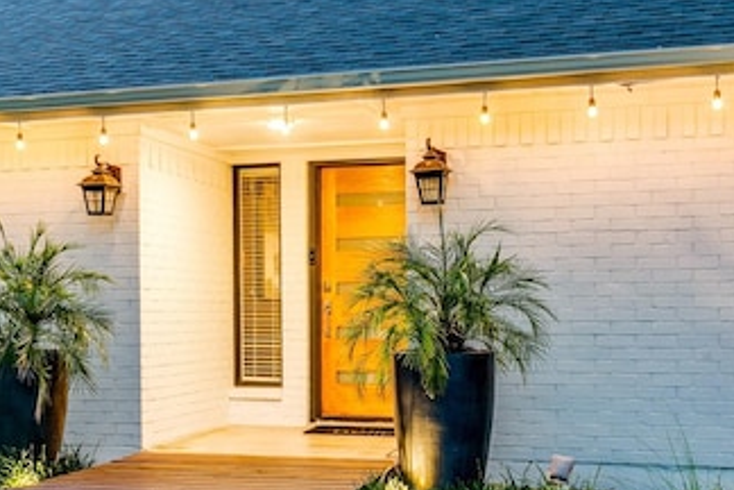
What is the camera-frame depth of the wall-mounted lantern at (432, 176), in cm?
640.2
